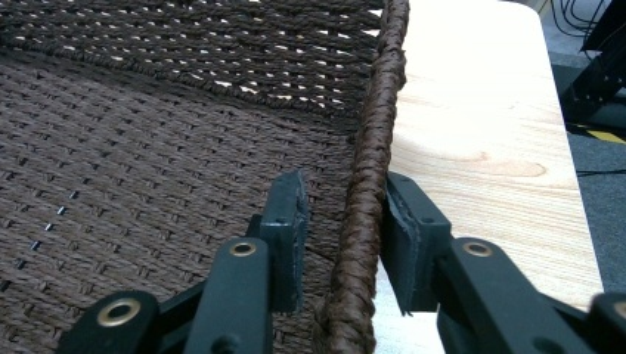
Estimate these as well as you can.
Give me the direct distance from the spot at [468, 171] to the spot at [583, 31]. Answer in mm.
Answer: approx 1614 millimeters
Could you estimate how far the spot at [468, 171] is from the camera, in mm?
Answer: About 238 millimeters from the camera.
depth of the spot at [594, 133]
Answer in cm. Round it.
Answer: It's about 108 centimeters away.
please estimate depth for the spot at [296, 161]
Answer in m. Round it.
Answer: Maybe 0.24 meters.
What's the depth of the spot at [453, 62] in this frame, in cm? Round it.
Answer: Roughly 31 centimeters.
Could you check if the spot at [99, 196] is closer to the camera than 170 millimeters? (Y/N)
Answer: N
